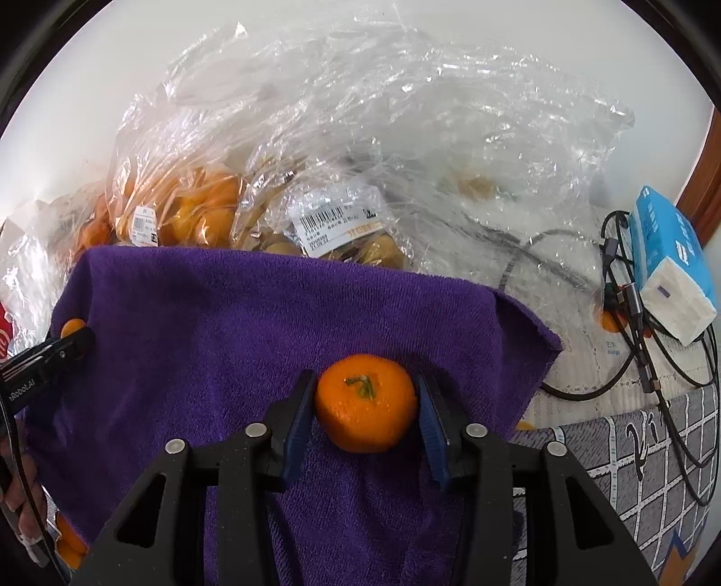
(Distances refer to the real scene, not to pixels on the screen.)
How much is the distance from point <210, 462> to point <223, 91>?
Approximately 23.9 centimeters.
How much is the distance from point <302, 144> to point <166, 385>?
Approximately 17.5 centimeters.
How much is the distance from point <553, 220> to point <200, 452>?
Approximately 23.7 centimeters.
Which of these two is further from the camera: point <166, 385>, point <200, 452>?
Point <166, 385> sits farther back.
